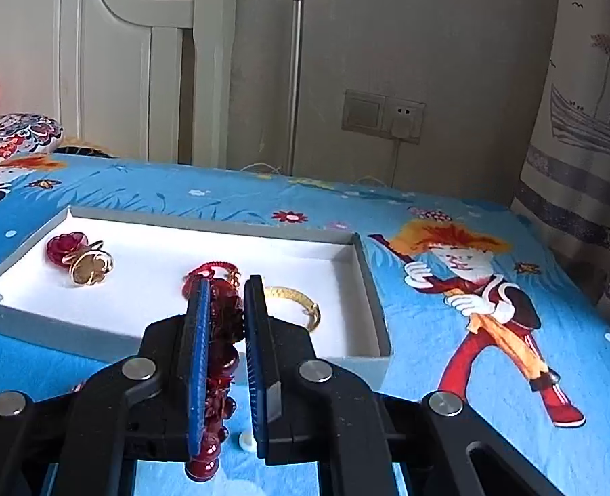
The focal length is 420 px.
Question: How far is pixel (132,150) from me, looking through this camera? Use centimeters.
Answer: 98.2 cm

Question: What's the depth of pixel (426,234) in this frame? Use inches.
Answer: 19.2 in

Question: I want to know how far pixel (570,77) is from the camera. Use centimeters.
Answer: 49.3 cm

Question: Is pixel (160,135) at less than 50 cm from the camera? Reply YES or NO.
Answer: NO

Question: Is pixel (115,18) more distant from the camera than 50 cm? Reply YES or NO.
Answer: YES

